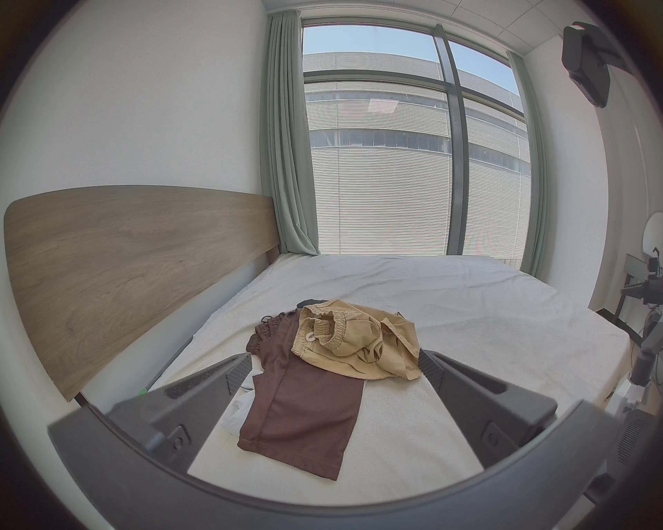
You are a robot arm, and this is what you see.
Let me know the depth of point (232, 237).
31.8in
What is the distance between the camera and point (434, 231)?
59.9in
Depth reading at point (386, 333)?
18.0in
